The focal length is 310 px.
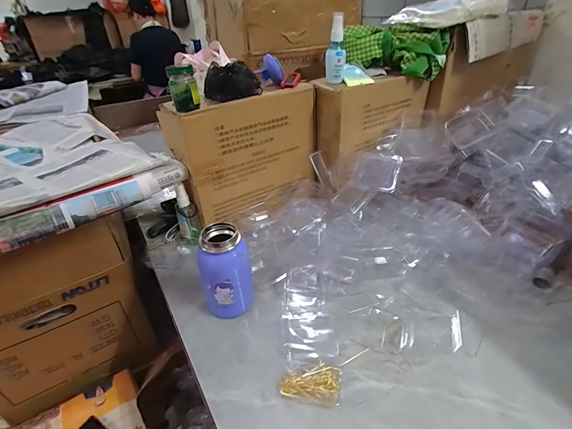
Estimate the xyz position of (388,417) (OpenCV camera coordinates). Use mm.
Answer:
(120, 239, 371)

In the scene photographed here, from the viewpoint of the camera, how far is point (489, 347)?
438mm

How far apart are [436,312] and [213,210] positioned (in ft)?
1.434

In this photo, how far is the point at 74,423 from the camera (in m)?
0.634

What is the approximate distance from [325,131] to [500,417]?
0.544 metres

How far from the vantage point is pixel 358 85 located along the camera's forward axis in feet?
2.041

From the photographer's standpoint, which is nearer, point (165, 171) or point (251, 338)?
point (251, 338)

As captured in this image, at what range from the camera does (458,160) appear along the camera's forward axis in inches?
26.68

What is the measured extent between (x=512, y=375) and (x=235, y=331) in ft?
1.233

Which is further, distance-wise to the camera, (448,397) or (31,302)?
(31,302)

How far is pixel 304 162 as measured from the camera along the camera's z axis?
0.701 metres

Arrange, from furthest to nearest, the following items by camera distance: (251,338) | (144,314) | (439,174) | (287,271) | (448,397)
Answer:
1. (144,314)
2. (439,174)
3. (287,271)
4. (251,338)
5. (448,397)

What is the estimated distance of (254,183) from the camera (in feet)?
2.158

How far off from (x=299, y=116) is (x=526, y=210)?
1.572 ft

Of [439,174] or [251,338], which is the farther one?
[439,174]

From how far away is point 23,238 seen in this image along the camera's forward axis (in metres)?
0.447

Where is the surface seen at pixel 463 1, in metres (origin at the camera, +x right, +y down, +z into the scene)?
(0.351, -0.422, 0.623)

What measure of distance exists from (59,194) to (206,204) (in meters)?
0.235

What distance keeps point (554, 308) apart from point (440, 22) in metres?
0.551

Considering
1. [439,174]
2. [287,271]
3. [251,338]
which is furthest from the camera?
[439,174]

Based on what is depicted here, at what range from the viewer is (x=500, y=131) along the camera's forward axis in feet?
2.166

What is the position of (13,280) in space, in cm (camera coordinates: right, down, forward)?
(-48.1, 11.6, 55.6)

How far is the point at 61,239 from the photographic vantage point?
57.3 centimetres
